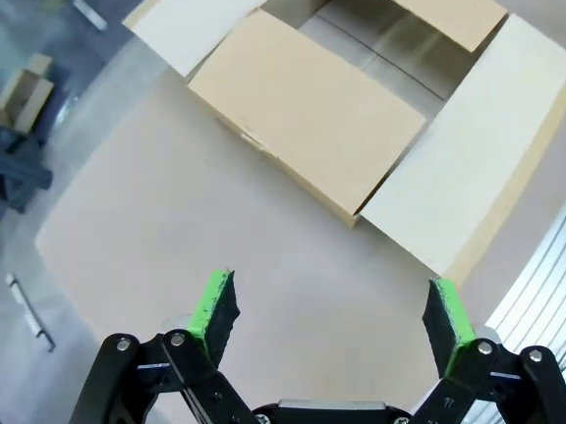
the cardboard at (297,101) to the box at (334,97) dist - 3.9 centimeters
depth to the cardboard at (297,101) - 36.5 centimeters
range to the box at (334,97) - 35.8 centimeters
